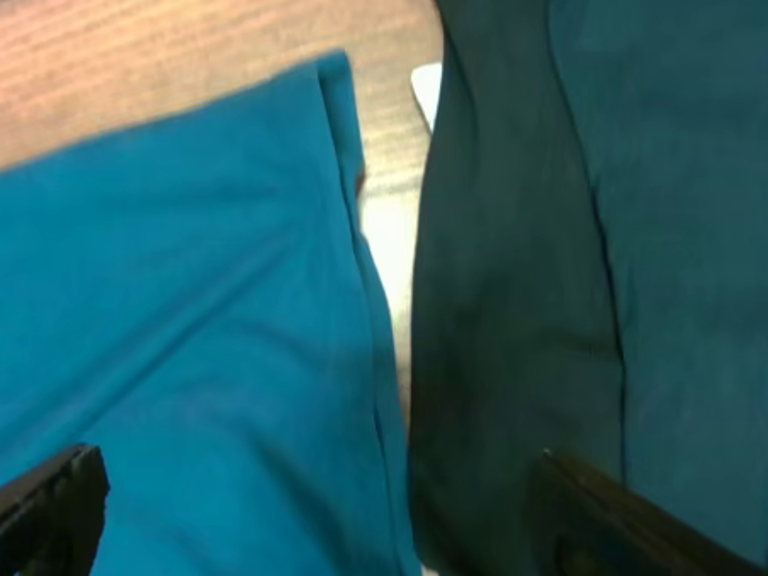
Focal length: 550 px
Determine if the end effector, advanced 50 centimeters along its pointing direction, would still be short of the navy garment near x=709, y=55.
No
Is the gripper more to the left than the cloth near x=515, y=352 is?
Yes
Move the jaws to point at the navy garment near x=709, y=55: how far each way?
Right: 18.1 centimeters, up: 5.8 centimeters
